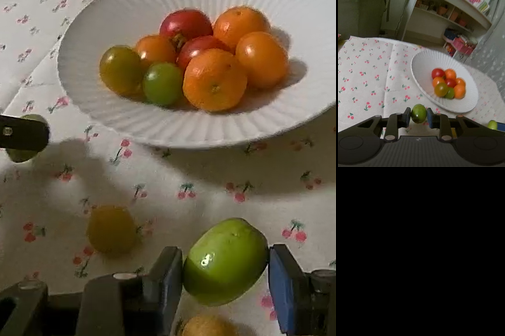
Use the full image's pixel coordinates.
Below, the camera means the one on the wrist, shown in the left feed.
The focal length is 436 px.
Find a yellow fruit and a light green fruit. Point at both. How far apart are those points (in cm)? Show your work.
Yellow fruit: at (111, 230), depth: about 21.9 cm
Light green fruit: at (226, 262), depth: about 13.2 cm
Offset across the image: about 6.0 cm
Depth offset = 21.9 - 13.2 = 8.7 cm
Distance = sqrt(offset across the image^2 + depth offset^2) = sqrt(6.0^2 + 8.7^2) = 10.6 cm
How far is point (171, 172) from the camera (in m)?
0.264
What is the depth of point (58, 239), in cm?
23.9
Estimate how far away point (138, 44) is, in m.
0.285
